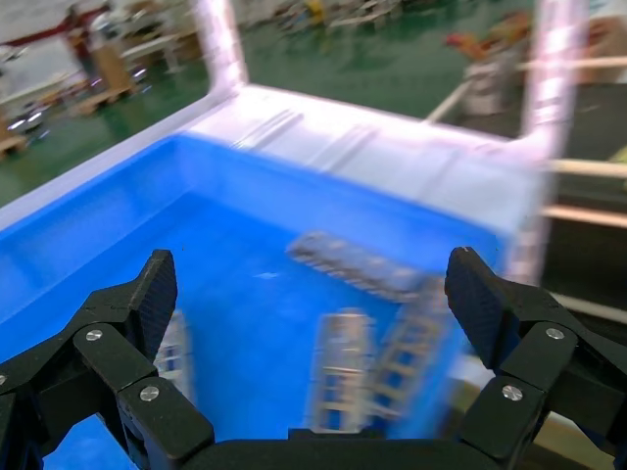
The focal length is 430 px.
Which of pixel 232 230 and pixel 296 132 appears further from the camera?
pixel 296 132

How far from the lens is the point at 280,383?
310 millimetres

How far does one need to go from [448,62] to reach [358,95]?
1.319 meters

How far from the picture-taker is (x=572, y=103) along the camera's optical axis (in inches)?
51.57

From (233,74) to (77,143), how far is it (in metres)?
3.739

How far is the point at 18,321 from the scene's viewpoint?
35.5cm

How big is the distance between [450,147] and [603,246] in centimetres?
99.5

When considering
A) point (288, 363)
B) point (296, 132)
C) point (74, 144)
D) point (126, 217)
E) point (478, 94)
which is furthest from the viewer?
point (74, 144)

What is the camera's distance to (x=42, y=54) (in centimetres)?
412.3

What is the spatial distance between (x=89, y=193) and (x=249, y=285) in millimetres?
179

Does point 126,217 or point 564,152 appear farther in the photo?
point 564,152

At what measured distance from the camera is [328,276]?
1.272ft

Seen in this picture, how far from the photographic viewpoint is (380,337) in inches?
13.12

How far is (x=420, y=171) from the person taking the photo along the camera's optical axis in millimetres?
527

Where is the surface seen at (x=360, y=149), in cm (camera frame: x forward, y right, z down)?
(57.5, 6.1, -11.4)

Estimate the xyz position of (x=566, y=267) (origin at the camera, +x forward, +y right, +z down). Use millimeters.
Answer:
(1238, 708, 93)

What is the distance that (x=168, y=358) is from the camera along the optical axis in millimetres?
309

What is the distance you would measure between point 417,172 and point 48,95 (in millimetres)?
4824

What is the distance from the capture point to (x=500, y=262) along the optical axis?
1.008 ft

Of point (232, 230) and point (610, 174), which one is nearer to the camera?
point (232, 230)

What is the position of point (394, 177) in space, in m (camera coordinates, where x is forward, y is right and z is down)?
(0.522, 0.096, -0.069)

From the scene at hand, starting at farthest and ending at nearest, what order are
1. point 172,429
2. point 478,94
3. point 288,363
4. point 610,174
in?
point 478,94 → point 610,174 → point 288,363 → point 172,429

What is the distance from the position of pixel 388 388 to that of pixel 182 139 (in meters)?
0.336
